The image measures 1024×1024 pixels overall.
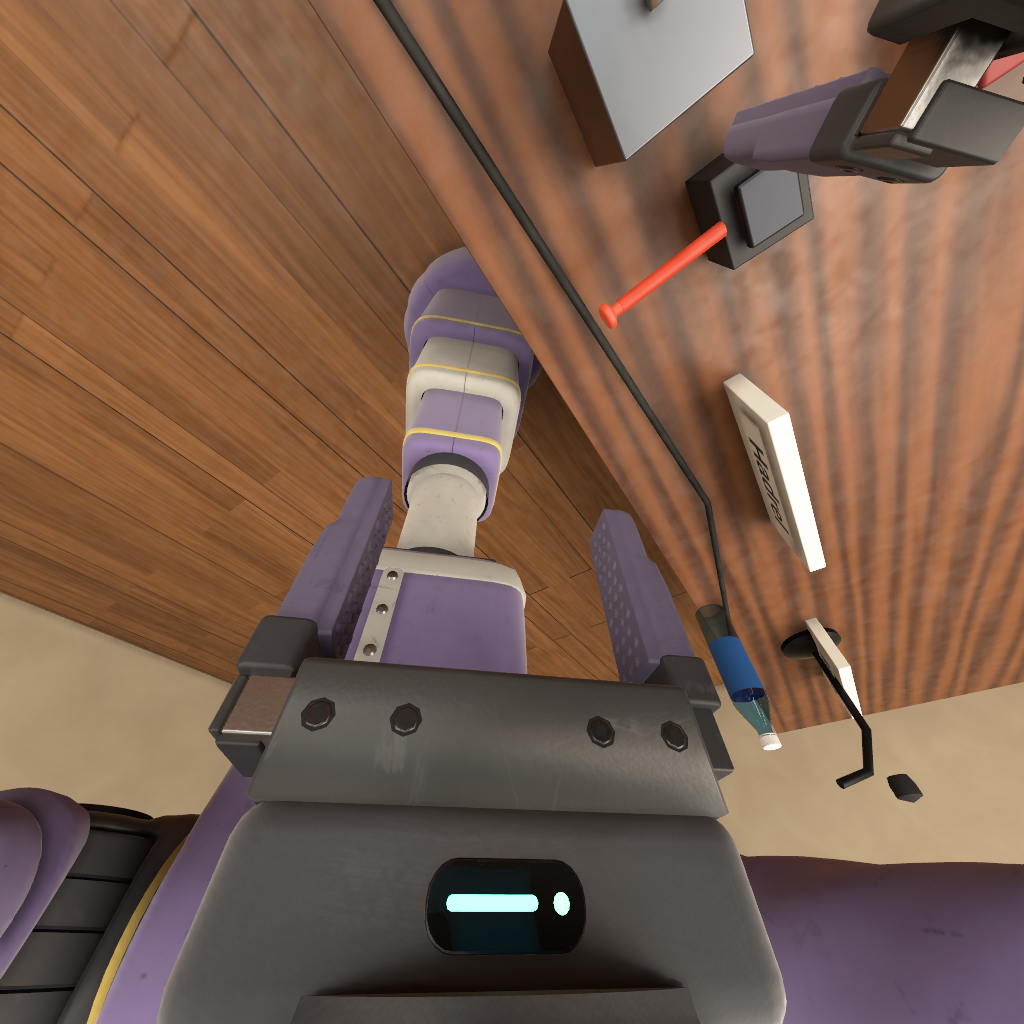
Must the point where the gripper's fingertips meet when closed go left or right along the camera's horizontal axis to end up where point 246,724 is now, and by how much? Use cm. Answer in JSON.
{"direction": "left", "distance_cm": 3.8}

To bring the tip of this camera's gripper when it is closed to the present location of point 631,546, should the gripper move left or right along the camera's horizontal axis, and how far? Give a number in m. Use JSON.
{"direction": "right", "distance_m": 0.041}

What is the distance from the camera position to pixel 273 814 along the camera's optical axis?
0.158 feet

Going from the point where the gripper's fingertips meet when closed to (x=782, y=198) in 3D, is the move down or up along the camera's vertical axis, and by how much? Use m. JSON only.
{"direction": "up", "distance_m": 0.298}

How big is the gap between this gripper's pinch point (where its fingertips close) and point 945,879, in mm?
202

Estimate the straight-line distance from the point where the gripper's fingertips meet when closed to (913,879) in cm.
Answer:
20.1

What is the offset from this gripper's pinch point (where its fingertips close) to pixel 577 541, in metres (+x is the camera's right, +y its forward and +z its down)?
(0.326, 1.754, 0.144)

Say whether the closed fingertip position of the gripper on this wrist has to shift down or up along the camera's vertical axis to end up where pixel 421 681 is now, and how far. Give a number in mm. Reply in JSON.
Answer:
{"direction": "down", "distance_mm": 28}

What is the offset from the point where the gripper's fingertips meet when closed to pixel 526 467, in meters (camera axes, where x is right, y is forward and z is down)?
(0.065, 1.470, -0.186)

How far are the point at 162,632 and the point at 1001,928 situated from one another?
329.3cm

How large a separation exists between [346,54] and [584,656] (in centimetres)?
271.8

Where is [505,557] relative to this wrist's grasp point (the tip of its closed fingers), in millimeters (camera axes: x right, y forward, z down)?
(-28, 1825, 231)

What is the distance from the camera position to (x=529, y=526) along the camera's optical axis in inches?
71.55

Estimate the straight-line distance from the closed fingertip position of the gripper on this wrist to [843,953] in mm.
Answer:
201

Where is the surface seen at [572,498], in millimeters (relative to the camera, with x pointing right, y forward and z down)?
(269, 1709, -60)

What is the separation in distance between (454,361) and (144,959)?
0.70 meters

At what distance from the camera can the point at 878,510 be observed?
73.5 cm

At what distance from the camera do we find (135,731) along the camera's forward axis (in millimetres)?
2305

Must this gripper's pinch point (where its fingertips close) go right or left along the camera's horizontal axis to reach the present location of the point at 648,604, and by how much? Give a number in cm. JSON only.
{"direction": "right", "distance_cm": 4.0}

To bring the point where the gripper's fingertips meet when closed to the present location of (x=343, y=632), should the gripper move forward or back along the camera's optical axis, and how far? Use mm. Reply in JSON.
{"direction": "back", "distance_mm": 42}
